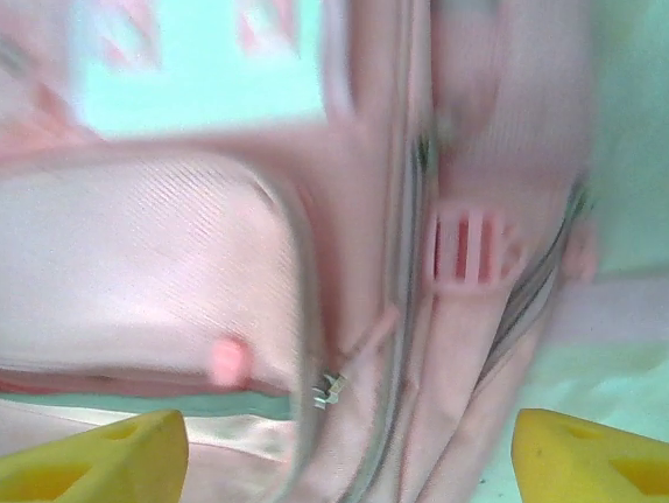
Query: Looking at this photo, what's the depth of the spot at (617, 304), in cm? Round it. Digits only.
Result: 19
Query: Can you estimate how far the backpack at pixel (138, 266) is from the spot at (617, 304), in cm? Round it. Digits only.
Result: 20
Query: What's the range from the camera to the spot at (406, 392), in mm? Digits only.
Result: 179
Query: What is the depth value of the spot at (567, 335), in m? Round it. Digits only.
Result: 0.19
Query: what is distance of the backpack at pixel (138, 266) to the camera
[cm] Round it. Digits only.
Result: 19
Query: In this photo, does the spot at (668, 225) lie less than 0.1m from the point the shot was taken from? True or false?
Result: False
